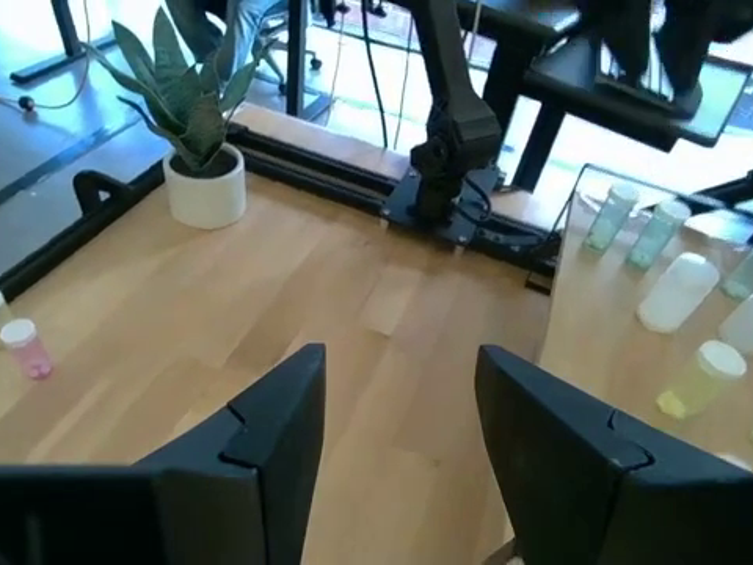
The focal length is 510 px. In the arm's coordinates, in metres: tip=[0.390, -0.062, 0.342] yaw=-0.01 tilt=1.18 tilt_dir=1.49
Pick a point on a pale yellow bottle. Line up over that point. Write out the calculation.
Pale yellow bottle: pixel (714, 369)
Going straight down, the gripper lands: below the image
Gap right in the image ≈ 0.238 m
Gap up in the image ≈ 0.128 m
Image right, in the arm's axes = (cos(yaw), sin(yaw)) = (cos(-0.01), sin(-0.01)) = (1.000, -0.010)
Image up, in the arm's axes = (-sin(yaw), cos(yaw)) = (0.010, 1.000)
Move = gap right · image right + gap up · image up = 0.238 · (1.000, -0.010) + 0.128 · (0.010, 1.000) = (0.239, 0.126) m
New position = tip + move = (0.390, -0.062) + (0.239, 0.126) = (0.629, 0.064) m
Distance to move = √(0.239² + 0.126²) = 0.270 m
Lined up before the move (within 0.02 m)? 0.270 ≥ 0.02, so no
